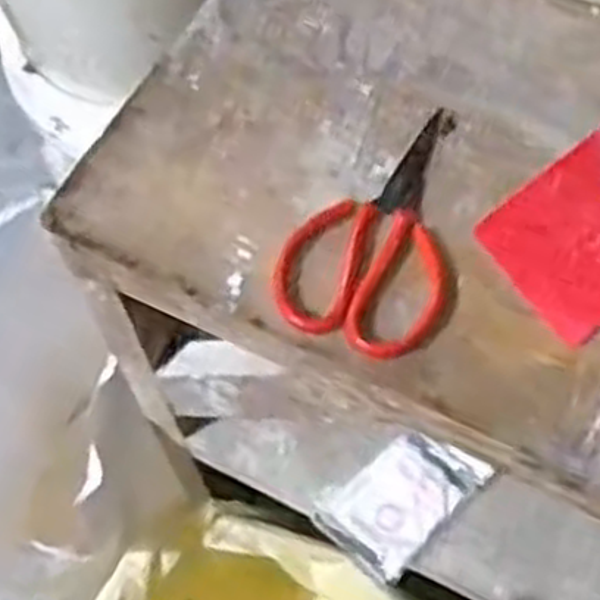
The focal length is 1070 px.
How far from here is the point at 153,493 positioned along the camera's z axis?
103.9cm

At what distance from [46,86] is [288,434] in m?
0.383

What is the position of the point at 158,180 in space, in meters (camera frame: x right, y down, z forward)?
(-0.091, -0.077, 0.685)

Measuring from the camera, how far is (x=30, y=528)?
1072mm

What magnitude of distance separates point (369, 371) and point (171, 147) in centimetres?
20.2

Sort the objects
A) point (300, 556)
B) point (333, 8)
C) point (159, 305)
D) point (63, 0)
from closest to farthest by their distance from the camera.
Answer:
1. point (159, 305)
2. point (333, 8)
3. point (63, 0)
4. point (300, 556)

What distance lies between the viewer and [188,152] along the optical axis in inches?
27.43

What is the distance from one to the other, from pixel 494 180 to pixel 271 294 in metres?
0.161

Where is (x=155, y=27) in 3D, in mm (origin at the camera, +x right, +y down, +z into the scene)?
(-116, -218, 852)

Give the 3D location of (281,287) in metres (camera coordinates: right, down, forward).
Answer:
(-0.011, -0.008, 0.641)

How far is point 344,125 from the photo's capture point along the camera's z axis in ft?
2.302

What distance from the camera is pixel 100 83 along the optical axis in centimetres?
92.7

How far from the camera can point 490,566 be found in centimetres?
89.8

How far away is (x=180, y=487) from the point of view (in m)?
1.061

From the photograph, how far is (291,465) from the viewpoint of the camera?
94.4 centimetres

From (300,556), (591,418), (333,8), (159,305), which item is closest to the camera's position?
(591,418)

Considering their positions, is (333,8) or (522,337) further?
(333,8)

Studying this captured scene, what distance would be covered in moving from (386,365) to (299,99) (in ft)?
0.664

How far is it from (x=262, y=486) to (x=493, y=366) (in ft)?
1.230

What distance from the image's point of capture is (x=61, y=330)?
3.467 ft

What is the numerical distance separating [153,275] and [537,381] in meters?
0.240

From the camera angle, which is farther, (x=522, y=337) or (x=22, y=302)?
(x=22, y=302)

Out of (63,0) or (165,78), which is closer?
(165,78)
